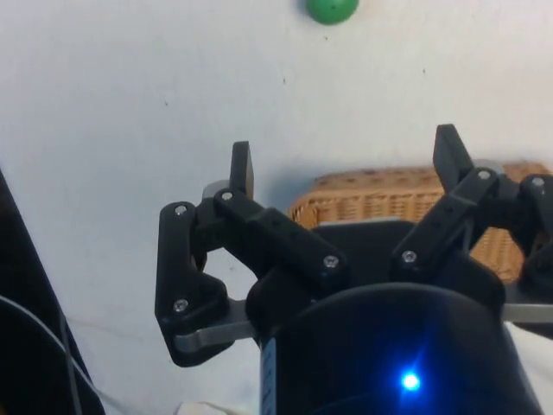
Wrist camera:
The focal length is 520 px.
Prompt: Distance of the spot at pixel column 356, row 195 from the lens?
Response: 48.2 cm

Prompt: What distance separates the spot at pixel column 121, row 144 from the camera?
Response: 53.2 cm

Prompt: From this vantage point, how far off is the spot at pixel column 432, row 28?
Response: 44.9 cm

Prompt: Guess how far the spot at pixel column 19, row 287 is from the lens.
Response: 68.1 cm

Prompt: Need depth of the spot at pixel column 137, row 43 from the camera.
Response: 46.5 cm

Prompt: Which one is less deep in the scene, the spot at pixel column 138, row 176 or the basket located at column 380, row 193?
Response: the basket located at column 380, row 193

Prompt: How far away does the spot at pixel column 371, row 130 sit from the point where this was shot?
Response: 51.4 cm

